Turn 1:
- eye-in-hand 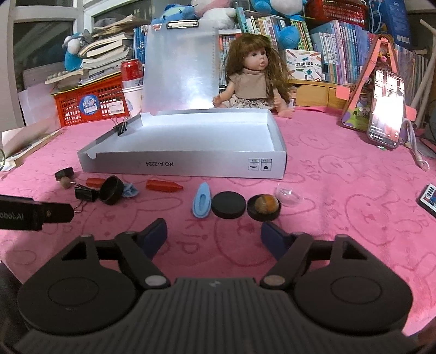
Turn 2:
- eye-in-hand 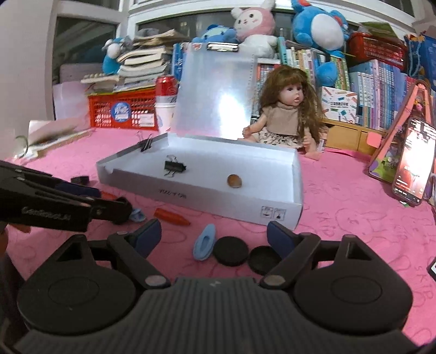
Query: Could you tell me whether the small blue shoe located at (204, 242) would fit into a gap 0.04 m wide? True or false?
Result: True.
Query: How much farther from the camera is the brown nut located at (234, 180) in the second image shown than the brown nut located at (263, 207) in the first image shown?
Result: 0.120 m.
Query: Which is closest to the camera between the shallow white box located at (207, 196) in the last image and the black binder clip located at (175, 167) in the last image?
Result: The shallow white box.
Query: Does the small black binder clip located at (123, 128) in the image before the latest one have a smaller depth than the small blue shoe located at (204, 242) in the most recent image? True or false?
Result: False.
